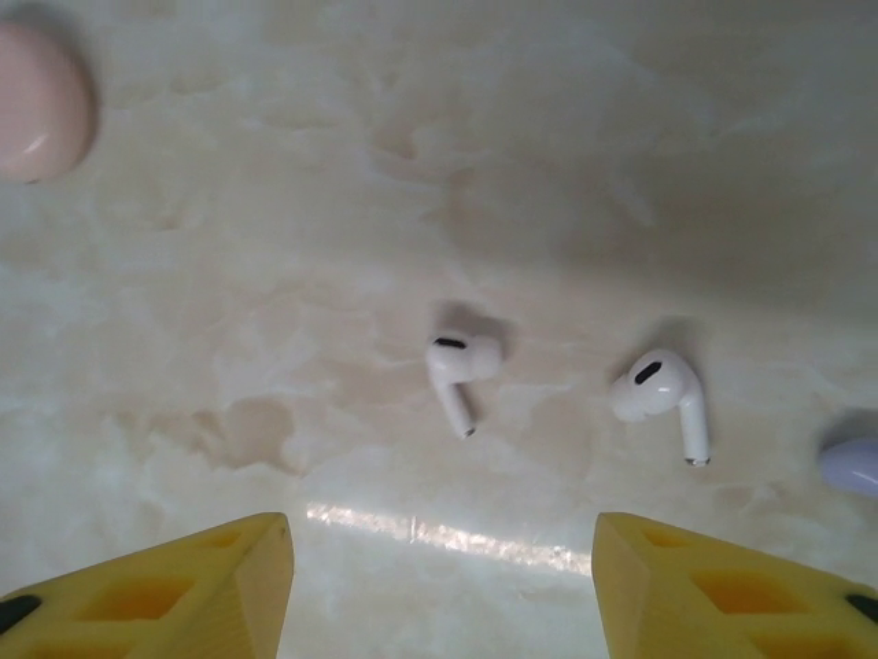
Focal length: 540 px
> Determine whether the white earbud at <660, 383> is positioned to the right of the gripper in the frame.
yep
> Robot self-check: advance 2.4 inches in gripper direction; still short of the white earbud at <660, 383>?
nope
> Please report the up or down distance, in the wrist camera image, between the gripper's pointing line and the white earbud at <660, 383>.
Offset is 0.1 inches up.
